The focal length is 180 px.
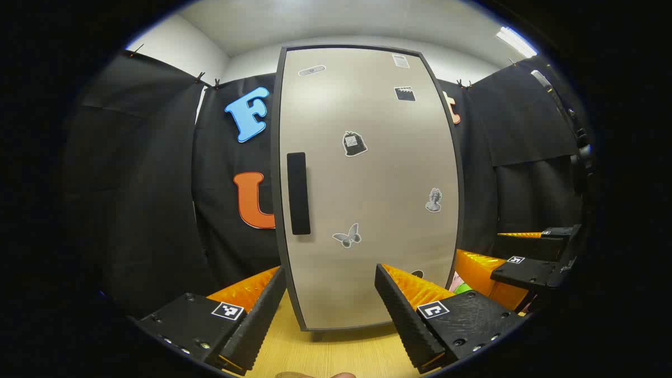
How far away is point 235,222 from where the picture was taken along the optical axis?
73.7 cm

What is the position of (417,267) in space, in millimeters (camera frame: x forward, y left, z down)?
(309, -169, 185)

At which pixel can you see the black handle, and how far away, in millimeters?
[298, 193], 288 millimeters

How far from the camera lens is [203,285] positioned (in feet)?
1.98

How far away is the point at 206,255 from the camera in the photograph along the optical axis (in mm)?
689

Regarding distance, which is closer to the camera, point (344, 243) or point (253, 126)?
point (344, 243)

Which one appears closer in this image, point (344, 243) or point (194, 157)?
point (344, 243)

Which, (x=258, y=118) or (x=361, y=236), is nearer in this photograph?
(x=361, y=236)

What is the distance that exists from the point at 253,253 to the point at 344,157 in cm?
71.9

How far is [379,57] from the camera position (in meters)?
0.32

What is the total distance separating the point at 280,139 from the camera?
29.9cm

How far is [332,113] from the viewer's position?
1.009 ft

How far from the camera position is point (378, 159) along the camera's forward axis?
1.018 ft

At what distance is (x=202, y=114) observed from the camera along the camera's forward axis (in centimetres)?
73.8

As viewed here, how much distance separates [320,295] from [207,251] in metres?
0.77

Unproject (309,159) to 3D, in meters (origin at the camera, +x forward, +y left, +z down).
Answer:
(0.302, 0.046, -0.057)

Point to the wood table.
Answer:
[336, 355]

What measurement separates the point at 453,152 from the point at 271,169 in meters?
0.37

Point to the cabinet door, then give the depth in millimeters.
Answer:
(369,187), 308 millimeters

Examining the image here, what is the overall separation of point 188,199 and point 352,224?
0.82 metres
